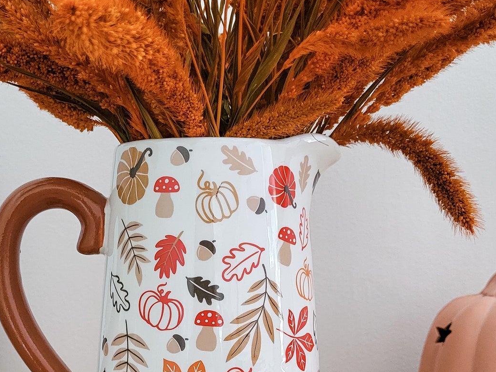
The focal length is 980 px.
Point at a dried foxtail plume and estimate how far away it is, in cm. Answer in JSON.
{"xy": [423, 164], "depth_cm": 50.8}
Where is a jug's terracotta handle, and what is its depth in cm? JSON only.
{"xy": [15, 290], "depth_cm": 50.0}
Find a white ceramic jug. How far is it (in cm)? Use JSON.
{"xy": [190, 331], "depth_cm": 45.2}
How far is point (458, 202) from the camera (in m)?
0.507
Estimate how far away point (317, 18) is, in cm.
45.0
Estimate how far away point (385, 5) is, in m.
0.390
